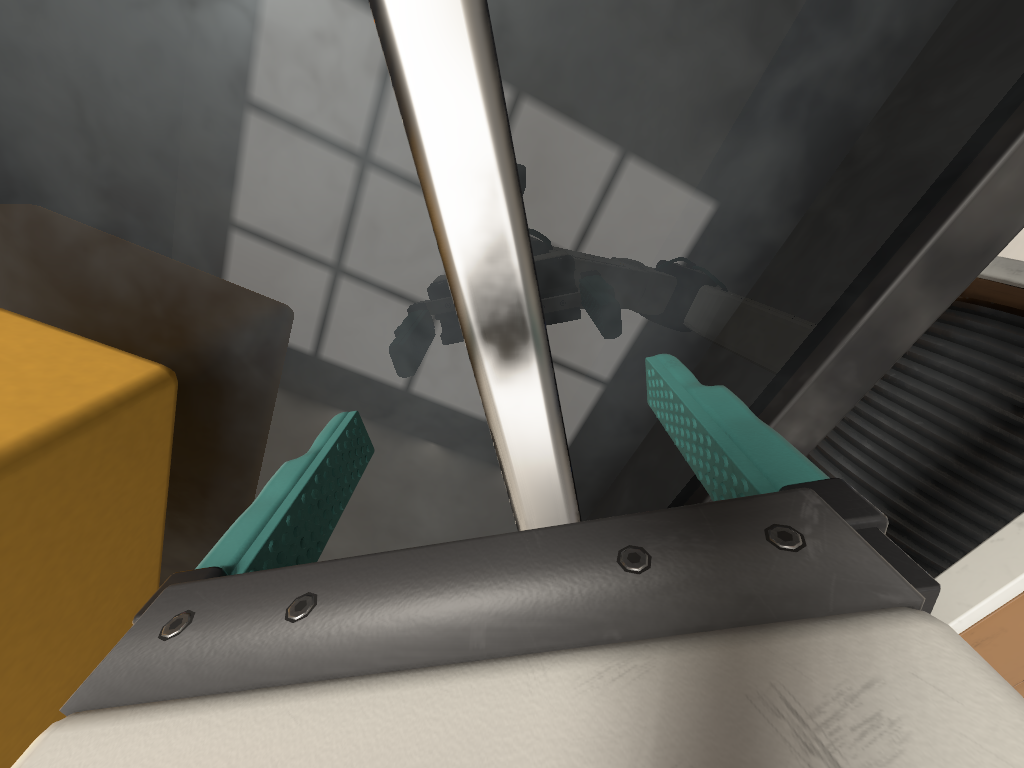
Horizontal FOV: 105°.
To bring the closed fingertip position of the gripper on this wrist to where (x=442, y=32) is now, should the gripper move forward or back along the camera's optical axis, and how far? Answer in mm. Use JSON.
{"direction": "back", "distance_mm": 38}

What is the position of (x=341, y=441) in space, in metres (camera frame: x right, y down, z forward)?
(-0.060, 0.020, 0.136)

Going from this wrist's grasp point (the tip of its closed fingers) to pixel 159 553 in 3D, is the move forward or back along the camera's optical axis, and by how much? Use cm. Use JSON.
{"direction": "forward", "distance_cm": 7.4}

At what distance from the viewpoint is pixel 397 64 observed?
0.118m

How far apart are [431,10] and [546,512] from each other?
19.6 cm

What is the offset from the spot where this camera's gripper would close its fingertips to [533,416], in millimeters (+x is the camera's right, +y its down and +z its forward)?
(13, 6, 19)

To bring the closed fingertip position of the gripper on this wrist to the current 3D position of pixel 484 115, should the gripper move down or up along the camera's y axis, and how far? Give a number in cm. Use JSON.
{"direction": "up", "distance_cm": 9.4}

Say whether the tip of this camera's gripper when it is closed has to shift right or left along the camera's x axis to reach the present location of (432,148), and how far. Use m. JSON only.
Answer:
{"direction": "left", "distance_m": 0.022}

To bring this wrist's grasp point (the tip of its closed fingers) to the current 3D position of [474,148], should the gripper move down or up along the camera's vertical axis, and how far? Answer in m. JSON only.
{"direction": "up", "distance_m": 0.086}

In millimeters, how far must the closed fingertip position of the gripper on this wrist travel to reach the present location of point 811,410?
150

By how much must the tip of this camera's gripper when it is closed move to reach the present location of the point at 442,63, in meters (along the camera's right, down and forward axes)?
(-0.017, -0.105, -0.035)

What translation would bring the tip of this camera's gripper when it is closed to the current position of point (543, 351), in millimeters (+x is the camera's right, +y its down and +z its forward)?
(17, -22, 8)

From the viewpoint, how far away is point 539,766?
3.7cm

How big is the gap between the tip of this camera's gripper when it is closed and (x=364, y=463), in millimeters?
57

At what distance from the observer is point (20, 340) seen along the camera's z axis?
15.6 cm

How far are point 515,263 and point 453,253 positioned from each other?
2.3 centimetres

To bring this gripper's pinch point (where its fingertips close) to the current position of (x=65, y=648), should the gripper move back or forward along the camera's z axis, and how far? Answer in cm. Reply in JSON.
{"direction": "forward", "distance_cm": 2.5}

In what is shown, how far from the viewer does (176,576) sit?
3.30 inches

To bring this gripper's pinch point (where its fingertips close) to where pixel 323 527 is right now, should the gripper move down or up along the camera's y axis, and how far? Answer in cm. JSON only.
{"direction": "down", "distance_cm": 3.4}

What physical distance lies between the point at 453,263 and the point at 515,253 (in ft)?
0.076
